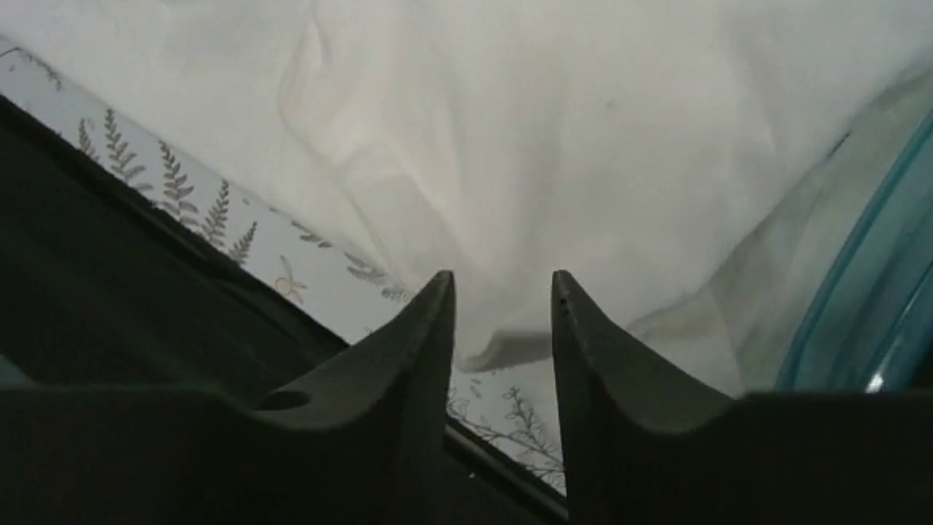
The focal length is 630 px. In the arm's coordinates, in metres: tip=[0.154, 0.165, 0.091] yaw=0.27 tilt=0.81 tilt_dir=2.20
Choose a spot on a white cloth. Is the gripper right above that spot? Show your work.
White cloth: at (513, 49)
Going straight down, the gripper lands at: (583, 231)
Error right in the image ≈ -0.026 m
Error up in the image ≈ 0.064 m
Image right, in the arm's axes = (cos(yaw), sin(yaw)) = (cos(0.27), sin(0.27)) = (0.964, 0.267)
Image up, in the arm's axes = (-sin(yaw), cos(yaw)) = (-0.267, 0.964)
Move = error right * image right + error up * image up = -0.026 * (0.964, 0.267) + 0.064 * (-0.267, 0.964) = (-0.042, 0.055) m
New position = tip + move = (0.154, 0.165) + (-0.042, 0.055) = (0.112, 0.220) m
Distance to move = sqrt((-0.042)^2 + 0.055^2) = 0.069 m
Lined up (within 0.02 m)? 0.069 >= 0.02, so no
